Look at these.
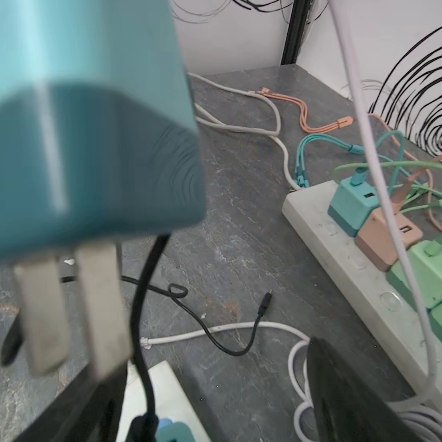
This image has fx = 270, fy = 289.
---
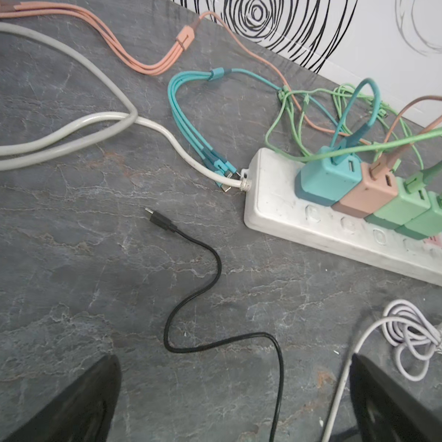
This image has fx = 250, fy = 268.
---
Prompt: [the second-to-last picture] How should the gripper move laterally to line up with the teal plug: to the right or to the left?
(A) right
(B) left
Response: (A)

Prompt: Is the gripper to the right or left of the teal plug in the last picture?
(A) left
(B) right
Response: (A)

